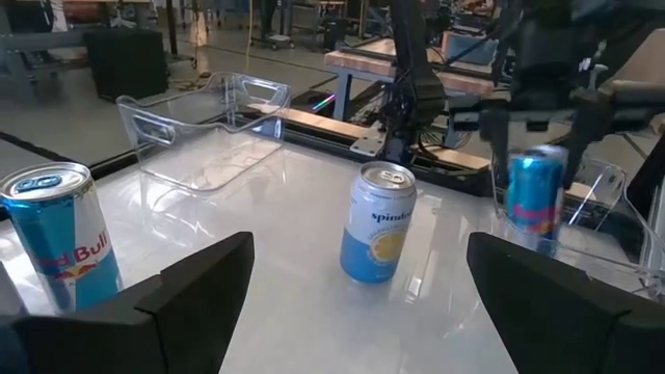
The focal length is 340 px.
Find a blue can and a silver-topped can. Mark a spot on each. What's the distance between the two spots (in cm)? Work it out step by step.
Blue can: pixel (47, 191), depth ~ 23.5 cm
Silver-topped can: pixel (381, 203), depth ~ 31.1 cm
Offset across the image ~ 24.7 cm
Depth offset = 31.1 - 23.5 = 7.6 cm
Distance = sqrt(offset across the image**2 + depth offset**2) = sqrt(24.7**2 + 7.6**2) = 25.8 cm
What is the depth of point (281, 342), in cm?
30.2
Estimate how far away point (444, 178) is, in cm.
58.2
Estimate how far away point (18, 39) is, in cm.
286.0
